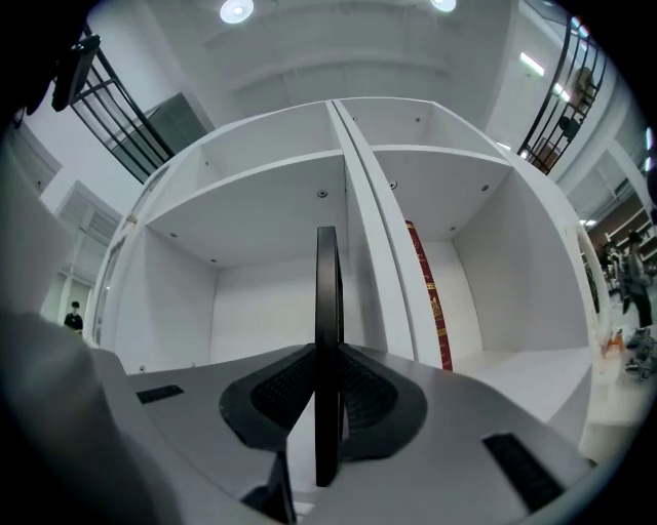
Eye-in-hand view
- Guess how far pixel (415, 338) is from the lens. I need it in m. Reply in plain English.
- In camera coordinates, pixel (415, 338) has a depth of 0.080 m.
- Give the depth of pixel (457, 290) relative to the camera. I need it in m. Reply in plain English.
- Pixel (457, 290) sits 0.302 m from the camera.
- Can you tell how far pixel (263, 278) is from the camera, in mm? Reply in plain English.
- Pixel (263, 278) has a depth from the camera of 380 mm.
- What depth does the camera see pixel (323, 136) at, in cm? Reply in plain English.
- The distance between the lens and pixel (323, 136) is 36.8 cm.
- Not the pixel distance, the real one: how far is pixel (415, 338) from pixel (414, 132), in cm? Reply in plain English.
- The 3D distance between pixel (415, 338) and pixel (414, 132) comes to 55.2 cm.
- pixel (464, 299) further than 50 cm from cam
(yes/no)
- No.
